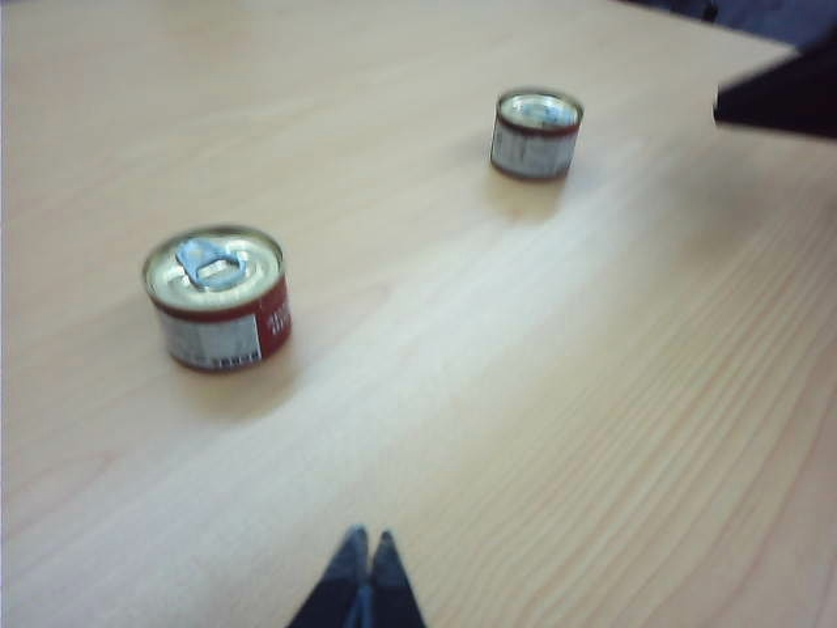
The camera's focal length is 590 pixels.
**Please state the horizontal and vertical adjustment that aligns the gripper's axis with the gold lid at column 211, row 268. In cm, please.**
Left: 8.0 cm and down: 2.0 cm

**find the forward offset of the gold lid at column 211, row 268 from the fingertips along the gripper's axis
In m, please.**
~0.153 m

